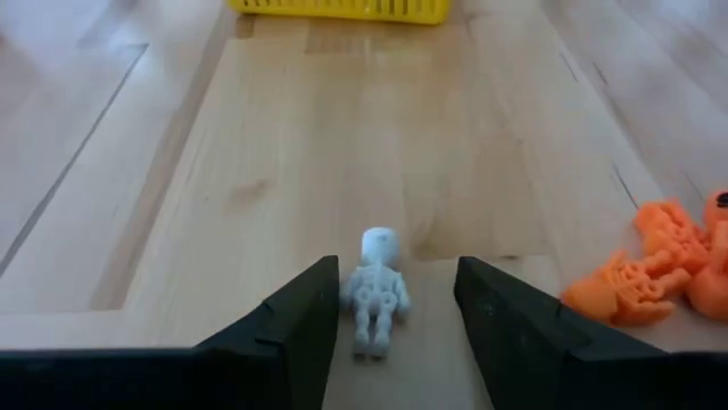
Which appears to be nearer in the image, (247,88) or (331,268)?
(331,268)

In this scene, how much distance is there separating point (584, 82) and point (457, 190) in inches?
3.56

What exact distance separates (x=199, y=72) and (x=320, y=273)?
14.3 cm

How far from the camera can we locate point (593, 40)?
18.6 cm

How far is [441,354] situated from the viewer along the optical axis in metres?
0.098

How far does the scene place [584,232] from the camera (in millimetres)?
119

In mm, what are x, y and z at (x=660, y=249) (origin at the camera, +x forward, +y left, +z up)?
(106, -85, -12)

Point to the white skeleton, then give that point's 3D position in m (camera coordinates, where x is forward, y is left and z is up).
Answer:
(375, 292), at (0.103, -0.002, -0.023)

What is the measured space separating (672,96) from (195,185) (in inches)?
7.92

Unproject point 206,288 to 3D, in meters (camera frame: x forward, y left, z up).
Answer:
(0.112, 0.049, -0.024)

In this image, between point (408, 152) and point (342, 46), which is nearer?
point (408, 152)

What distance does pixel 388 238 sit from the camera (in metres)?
0.113

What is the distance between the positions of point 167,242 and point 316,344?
2.94 inches

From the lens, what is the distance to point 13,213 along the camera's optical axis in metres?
0.132

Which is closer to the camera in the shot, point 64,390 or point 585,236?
point 64,390

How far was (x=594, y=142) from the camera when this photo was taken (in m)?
0.142

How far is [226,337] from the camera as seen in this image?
61mm

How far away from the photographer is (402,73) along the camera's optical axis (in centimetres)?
17.5
